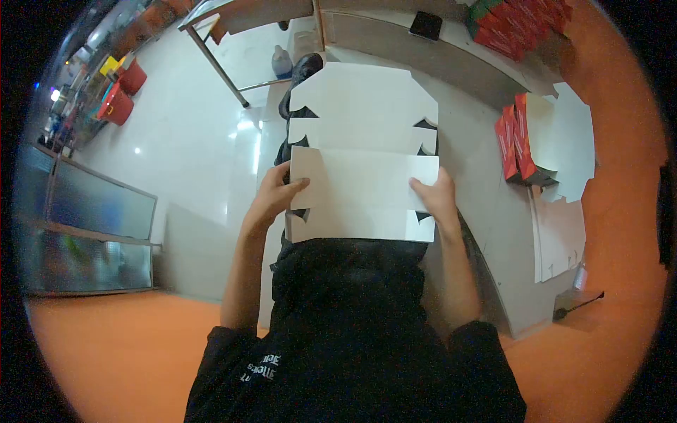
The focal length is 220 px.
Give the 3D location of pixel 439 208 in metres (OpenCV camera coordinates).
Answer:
(0.160, -0.011, 0.337)

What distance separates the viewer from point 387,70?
0.361m

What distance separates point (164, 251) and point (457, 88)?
1.863 meters

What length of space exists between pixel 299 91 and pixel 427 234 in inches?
14.64

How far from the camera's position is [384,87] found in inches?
14.58

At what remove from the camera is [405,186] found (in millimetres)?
408

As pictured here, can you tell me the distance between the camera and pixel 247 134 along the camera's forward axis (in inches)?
46.24

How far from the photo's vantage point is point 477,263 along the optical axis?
41.8 cm

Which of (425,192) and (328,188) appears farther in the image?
(328,188)

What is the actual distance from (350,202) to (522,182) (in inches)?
19.92

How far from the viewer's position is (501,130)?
1.463ft

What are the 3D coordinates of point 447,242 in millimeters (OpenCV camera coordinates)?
(175, 46, 333)

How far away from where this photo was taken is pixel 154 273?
101.9 cm

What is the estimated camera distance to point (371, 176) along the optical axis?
1.318ft

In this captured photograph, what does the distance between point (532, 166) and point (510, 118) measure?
14.8 centimetres

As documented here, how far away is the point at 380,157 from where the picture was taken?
1.316ft

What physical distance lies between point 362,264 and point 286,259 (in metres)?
0.144

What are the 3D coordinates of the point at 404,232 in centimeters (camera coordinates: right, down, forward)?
(12.1, 3.4, 41.7)

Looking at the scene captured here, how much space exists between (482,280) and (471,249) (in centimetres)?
8.4
